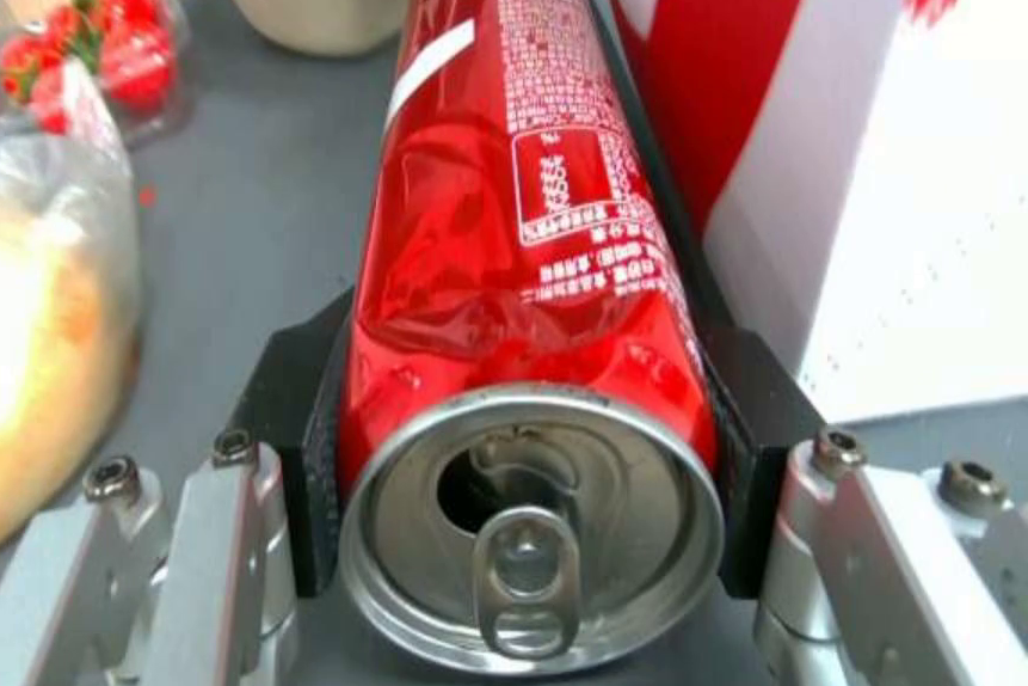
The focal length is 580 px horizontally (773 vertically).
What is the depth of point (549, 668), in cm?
9.7
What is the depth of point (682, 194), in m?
0.154
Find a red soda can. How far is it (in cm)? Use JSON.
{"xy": [528, 449], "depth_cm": 8.3}
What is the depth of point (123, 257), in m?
0.159
